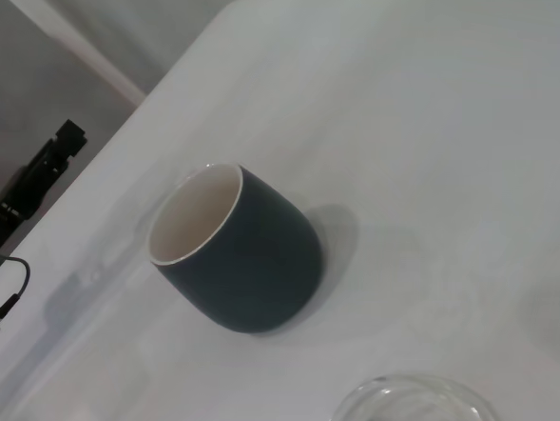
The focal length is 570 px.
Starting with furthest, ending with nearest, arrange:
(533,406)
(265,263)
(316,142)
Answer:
(316,142), (265,263), (533,406)

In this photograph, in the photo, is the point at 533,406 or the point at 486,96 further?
the point at 486,96

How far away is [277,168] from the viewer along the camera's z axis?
0.466 m

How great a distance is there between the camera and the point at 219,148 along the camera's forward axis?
0.552 m

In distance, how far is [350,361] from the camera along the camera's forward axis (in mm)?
306

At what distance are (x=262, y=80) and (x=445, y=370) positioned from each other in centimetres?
38.5

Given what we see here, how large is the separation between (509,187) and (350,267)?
10.0cm

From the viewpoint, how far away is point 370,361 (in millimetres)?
298

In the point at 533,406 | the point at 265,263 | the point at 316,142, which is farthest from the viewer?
the point at 316,142

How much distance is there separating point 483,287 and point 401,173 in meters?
0.107

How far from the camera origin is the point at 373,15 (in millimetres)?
519

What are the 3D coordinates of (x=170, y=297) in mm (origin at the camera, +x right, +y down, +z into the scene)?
(-85, 68, 449)

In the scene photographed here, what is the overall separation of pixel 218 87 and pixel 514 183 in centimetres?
40.4

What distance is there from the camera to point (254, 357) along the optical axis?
0.352 m

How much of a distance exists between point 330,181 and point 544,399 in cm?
21.3

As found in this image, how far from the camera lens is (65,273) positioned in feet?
1.977

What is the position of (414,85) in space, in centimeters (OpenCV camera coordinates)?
(9.7, -9.1, 41.8)

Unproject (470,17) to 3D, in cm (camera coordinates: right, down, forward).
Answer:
(14.0, -14.2, 42.6)

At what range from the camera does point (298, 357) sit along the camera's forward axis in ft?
1.086

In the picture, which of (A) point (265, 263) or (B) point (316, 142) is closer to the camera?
(A) point (265, 263)

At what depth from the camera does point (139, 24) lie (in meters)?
1.005

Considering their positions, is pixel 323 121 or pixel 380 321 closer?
pixel 380 321

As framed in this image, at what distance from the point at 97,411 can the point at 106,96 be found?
3.459 ft
